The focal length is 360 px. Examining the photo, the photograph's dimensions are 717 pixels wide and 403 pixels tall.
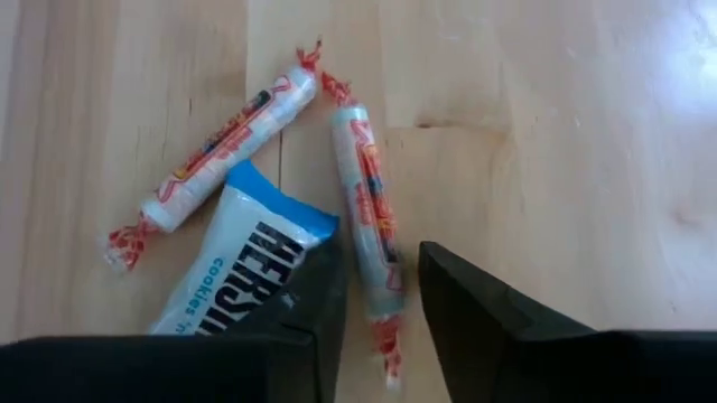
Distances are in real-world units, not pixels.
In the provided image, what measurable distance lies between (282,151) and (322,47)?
0.040 meters

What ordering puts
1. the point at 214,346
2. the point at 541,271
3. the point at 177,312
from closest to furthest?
the point at 214,346, the point at 177,312, the point at 541,271

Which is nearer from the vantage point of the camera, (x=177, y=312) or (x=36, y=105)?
(x=177, y=312)

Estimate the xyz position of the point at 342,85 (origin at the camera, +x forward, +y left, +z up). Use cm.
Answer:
(12.1, 0.5, 3.8)

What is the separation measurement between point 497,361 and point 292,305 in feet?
0.122

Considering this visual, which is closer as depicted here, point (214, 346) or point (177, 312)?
point (214, 346)

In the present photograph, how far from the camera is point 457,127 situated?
12.2 cm

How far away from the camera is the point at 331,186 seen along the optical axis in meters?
0.113

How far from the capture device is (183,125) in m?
0.115

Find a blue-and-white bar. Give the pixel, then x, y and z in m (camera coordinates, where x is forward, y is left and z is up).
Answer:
(241, 279), at (0.093, 0.029, -0.021)

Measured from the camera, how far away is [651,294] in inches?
4.48

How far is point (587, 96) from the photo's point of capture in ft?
0.418

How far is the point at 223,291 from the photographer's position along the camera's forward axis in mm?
92

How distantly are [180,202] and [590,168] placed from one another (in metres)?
0.129

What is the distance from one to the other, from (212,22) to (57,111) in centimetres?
5.6

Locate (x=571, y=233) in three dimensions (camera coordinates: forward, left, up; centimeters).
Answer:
(11.6, -6.9, -1.1)

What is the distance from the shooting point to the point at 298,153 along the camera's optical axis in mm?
115

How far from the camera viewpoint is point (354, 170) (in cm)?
10.6
